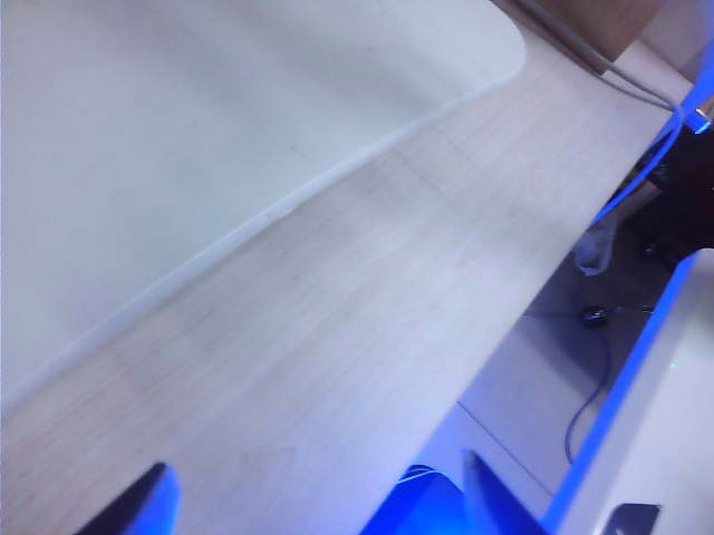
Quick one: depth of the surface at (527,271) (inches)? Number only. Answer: 15.4
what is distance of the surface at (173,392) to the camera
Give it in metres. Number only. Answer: 0.270
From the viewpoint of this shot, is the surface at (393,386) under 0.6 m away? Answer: Yes.
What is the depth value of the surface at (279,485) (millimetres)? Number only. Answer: 268
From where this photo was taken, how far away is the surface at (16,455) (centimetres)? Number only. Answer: 23.6
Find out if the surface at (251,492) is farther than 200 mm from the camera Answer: Yes.
